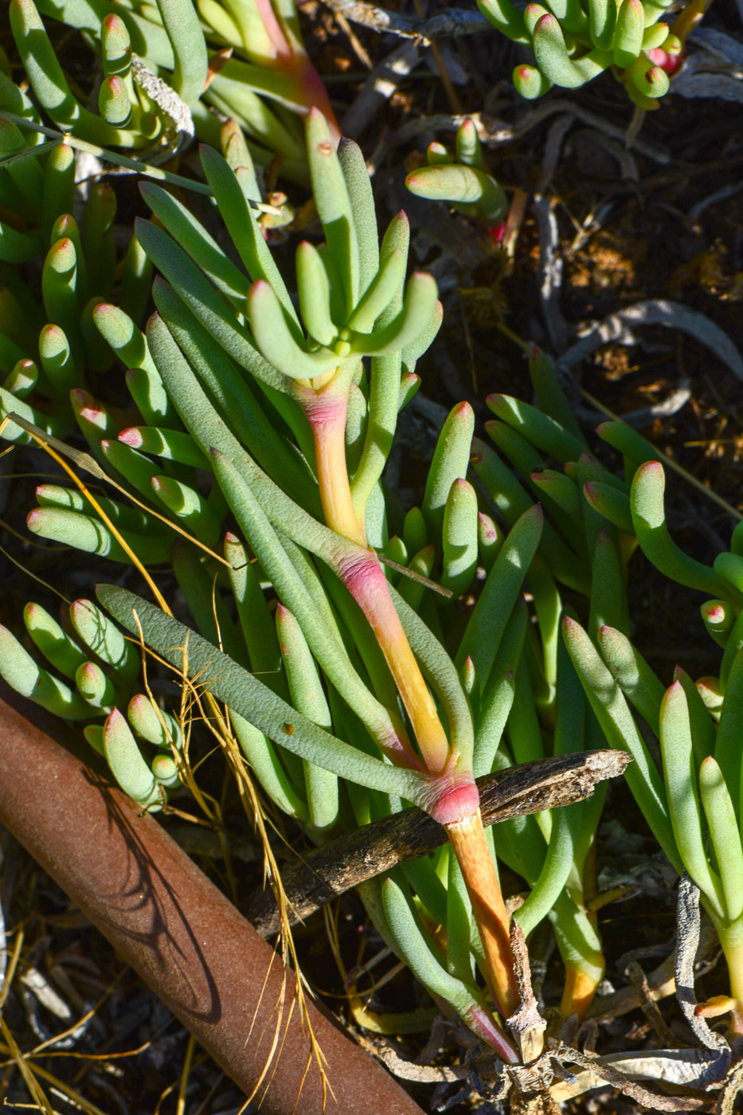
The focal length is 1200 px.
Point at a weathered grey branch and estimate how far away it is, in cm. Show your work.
Location: (428, 834)
Endpoints: (244, 911), (626, 754)
Span in pixels = sqrt((626 - 244)^2 + (911 - 754)^2) = 413 px
True span ≈ 7.2 cm
Depth = focal length * true span / span in pixels = 1200 * 7.2 / 413 = 20.9 cm
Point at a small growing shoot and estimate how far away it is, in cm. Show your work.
Location: (461, 178)
Endpoints: (428, 148), (502, 219)
Span in pixels = sqrt((502 - 428)^2 + (219 - 148)^2) = 103 px
True span ≈ 2.1 cm
Depth = focal length * true span / span in pixels = 1200 * 2.1 / 103 = 24.5 cm
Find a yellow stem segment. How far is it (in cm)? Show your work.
Location: (486, 908)
Endpoints: (467, 819), (511, 1012)
Span in pixels = sqrt((511 - 467)^2 + (1012 - 819)^2) = 198 px
True span ≈ 3.4 cm
Depth = focal length * true span / span in pixels = 1200 * 3.4 / 198 = 20.6 cm
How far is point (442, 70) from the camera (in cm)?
27.3
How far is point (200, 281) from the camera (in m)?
0.201
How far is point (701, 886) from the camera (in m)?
0.206
